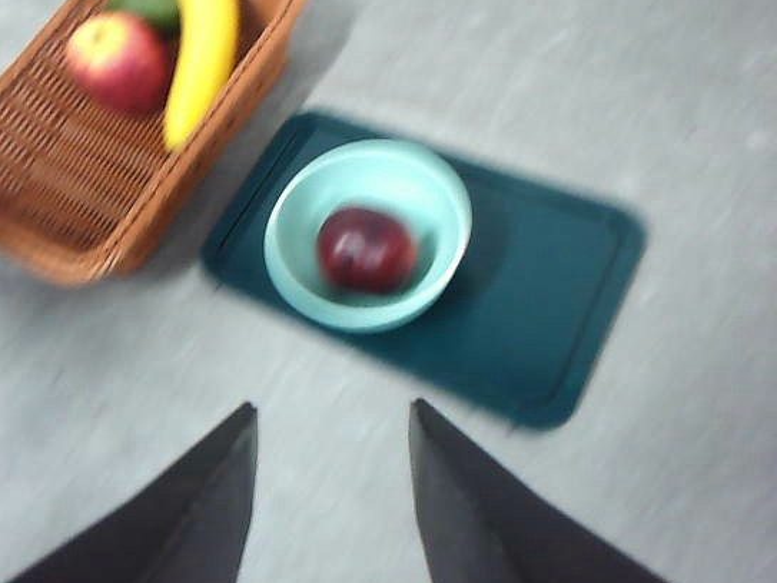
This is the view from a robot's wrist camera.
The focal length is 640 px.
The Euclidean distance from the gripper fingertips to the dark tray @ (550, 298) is 30.7 centimetres.
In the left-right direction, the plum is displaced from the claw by 2.0 centimetres to the right.
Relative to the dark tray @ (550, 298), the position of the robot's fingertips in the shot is lower.
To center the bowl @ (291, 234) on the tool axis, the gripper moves 2.5 centimetres to the left and 5.7 centimetres down.
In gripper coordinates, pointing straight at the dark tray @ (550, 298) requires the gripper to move down.
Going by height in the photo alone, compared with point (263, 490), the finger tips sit higher.
